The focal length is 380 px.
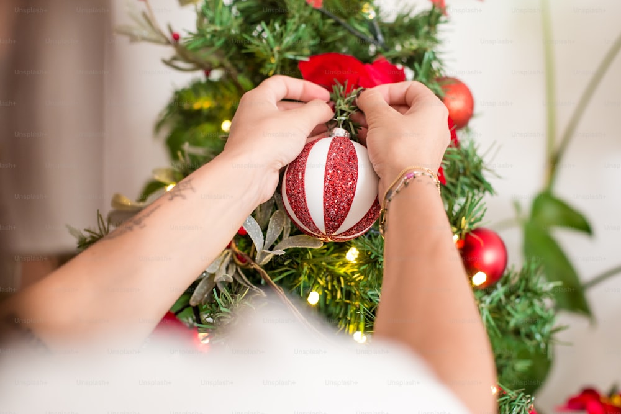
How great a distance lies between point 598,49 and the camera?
3.62 feet

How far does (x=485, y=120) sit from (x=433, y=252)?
0.88 meters

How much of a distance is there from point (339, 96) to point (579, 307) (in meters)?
0.99

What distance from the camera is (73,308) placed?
1.33 ft

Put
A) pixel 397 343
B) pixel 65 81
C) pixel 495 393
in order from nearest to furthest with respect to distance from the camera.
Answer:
pixel 397 343
pixel 495 393
pixel 65 81

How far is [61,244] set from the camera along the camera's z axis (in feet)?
3.22

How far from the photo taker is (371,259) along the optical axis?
54 cm

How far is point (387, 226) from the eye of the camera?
46cm

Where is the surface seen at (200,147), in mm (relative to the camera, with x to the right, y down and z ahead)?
(-203, -110, 707)

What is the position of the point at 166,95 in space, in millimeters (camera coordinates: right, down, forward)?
(-441, -343, 1170)

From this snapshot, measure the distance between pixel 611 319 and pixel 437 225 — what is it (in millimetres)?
1023

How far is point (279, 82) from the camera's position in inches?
22.1

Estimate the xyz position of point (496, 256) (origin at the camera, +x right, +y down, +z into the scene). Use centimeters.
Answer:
(30, 8, 62)

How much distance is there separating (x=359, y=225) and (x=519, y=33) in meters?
0.99

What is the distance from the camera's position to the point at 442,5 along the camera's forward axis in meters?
0.67

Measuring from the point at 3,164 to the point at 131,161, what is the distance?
38cm

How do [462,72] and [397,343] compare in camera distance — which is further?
[462,72]

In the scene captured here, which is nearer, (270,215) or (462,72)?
(270,215)

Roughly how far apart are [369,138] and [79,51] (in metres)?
0.92

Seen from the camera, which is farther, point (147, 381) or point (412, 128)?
point (412, 128)

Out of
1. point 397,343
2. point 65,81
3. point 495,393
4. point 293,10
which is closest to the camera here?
point 397,343

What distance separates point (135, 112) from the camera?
1.16 metres

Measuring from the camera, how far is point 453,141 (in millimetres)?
595
